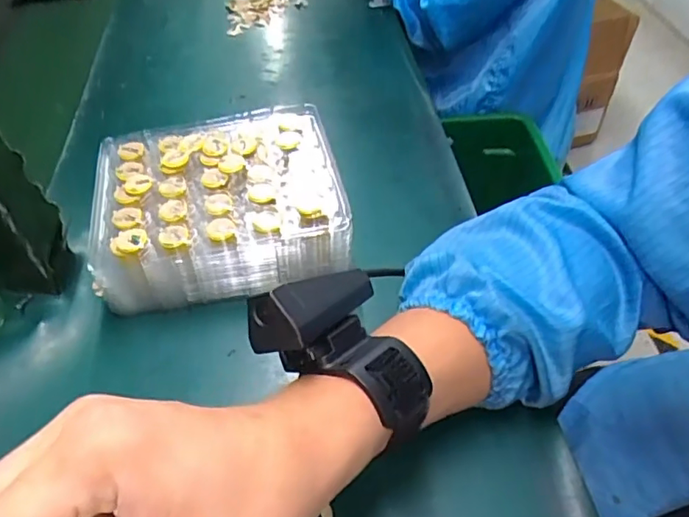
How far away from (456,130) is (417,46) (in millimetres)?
124

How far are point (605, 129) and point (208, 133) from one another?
1.165m

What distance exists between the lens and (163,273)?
356 mm

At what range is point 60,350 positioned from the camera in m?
0.355

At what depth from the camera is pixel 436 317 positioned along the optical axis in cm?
29.1

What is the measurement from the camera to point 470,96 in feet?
2.474

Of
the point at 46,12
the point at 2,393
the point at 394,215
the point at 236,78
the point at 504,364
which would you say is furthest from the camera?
the point at 46,12

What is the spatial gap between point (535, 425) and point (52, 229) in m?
0.332

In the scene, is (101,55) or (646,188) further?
(101,55)

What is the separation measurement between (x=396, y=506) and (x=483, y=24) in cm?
57.8

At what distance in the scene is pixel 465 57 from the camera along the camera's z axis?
73.2cm

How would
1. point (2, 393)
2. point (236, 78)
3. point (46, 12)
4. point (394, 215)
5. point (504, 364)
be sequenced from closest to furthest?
1. point (504, 364)
2. point (2, 393)
3. point (394, 215)
4. point (236, 78)
5. point (46, 12)

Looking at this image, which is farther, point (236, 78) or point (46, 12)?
point (46, 12)

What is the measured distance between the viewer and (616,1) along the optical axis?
1168 mm

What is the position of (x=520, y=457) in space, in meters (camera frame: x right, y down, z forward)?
(0.098, 0.111, 0.311)

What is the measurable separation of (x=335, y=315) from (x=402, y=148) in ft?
0.941

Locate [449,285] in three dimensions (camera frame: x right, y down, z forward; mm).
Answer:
(56, 14, 297)

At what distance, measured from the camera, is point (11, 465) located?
0.607ft

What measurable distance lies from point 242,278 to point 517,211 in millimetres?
182

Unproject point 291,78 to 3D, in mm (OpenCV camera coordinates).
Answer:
(-59, -198, 605)

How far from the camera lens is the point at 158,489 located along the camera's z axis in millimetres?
179

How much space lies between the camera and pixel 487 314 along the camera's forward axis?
0.935 feet

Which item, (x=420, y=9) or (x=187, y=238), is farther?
(x=420, y=9)
